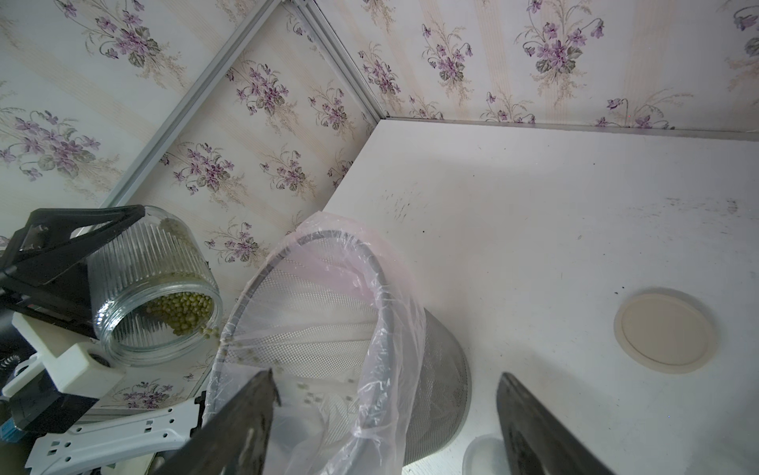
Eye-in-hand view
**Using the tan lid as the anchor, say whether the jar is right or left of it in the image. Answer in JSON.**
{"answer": "left"}

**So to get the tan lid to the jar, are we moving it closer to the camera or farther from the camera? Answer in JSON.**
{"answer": "closer"}

